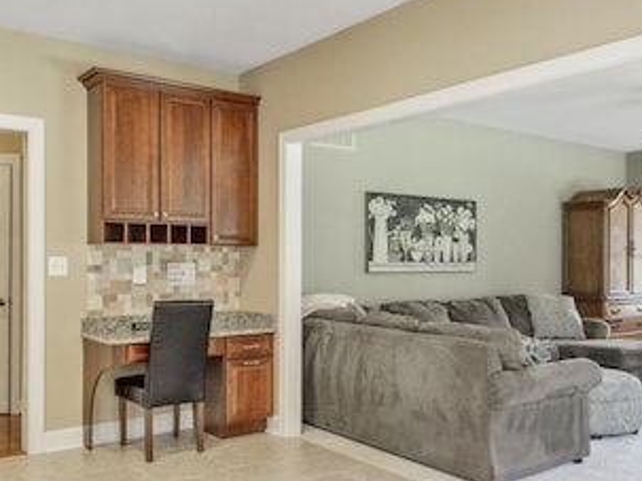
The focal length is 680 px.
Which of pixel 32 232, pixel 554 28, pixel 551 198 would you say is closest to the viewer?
pixel 554 28

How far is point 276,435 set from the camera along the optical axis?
4985mm

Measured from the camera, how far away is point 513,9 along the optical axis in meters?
3.28

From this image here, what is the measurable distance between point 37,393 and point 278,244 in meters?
1.92

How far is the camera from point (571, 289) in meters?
8.28

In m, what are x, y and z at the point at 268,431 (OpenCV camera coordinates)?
(-0.39, 1.45, 5.11)

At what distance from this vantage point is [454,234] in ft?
23.3

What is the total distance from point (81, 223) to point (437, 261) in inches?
142

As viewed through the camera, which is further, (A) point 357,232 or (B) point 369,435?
(A) point 357,232

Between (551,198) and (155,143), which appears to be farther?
(551,198)

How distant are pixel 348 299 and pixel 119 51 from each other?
2590 millimetres

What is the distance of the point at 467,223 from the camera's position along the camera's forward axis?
7245 millimetres

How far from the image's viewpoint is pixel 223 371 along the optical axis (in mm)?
4839

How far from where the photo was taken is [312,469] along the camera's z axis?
13.7ft

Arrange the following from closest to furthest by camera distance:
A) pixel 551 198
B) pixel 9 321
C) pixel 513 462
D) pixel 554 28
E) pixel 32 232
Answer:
pixel 554 28
pixel 513 462
pixel 32 232
pixel 9 321
pixel 551 198

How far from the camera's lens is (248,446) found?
4715 mm

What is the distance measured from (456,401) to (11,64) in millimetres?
3544

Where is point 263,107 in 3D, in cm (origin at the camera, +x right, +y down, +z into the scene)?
(-43, -102, 526)

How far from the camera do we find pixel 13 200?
5.81 metres

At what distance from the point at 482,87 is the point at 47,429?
355cm

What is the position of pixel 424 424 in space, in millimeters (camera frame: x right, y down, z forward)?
(658, 1159, 4187)

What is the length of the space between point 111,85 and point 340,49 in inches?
61.0

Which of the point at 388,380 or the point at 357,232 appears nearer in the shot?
the point at 388,380
